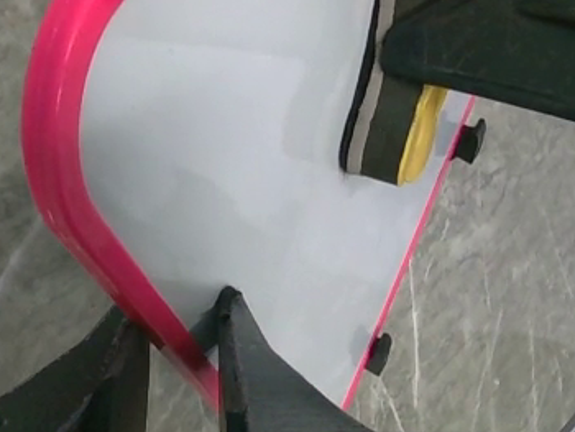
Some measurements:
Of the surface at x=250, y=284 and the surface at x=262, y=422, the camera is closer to the surface at x=262, y=422.
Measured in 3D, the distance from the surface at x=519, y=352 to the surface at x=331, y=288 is 30 cm.
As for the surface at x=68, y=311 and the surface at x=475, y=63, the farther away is the surface at x=68, y=311.
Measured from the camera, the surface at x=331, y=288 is 22 cm away.
